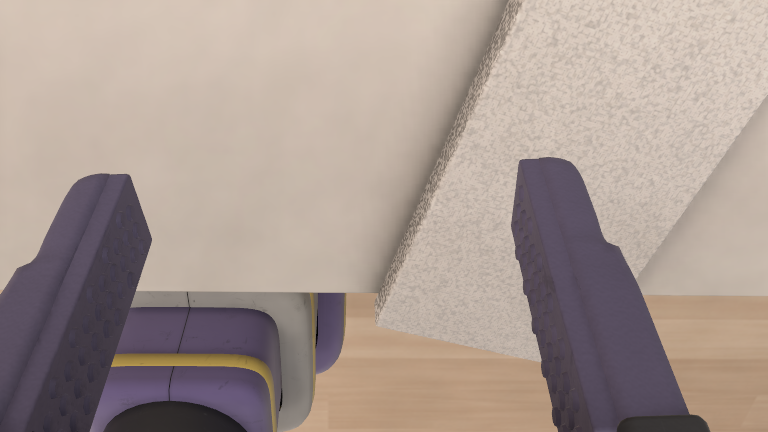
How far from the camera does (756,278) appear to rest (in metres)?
0.391

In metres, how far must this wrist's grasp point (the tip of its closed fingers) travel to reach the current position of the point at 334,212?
0.224

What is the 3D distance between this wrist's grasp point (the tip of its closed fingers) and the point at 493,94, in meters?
0.183

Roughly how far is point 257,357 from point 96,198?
1.482 ft

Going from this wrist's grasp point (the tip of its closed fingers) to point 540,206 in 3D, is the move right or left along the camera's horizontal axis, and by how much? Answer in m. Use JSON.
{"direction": "right", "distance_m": 0.036}

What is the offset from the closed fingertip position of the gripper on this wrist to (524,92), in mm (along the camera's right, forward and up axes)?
(70, 167, 50)

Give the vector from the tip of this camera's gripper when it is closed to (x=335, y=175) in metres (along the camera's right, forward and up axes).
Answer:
(-0.013, 0.211, 0.017)

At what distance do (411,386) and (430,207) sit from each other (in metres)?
1.295

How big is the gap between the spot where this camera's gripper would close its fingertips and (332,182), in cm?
21.4

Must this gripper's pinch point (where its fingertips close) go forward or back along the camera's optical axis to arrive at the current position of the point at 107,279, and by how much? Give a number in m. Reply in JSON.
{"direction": "back", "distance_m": 0.019}

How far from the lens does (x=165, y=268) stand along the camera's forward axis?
14.57 inches

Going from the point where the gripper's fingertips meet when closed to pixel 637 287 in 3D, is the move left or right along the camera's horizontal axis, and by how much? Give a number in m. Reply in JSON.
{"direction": "right", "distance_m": 0.047}

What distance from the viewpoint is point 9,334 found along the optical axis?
9.6cm

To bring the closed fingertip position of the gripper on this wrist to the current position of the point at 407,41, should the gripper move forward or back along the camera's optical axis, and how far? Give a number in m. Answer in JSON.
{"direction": "forward", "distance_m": 0.172}

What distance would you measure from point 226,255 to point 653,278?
0.234 meters

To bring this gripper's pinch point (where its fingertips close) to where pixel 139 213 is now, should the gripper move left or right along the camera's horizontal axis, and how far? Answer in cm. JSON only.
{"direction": "left", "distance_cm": 3.5}

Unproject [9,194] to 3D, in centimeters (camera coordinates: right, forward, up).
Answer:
(-18.2, 34.0, 1.0)

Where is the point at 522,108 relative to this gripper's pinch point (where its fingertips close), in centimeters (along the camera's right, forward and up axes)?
(7.0, 17.1, 4.3)

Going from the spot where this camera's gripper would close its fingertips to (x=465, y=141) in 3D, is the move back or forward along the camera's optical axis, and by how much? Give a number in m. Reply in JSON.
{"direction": "forward", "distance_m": 0.180}

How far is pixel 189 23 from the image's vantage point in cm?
29.4
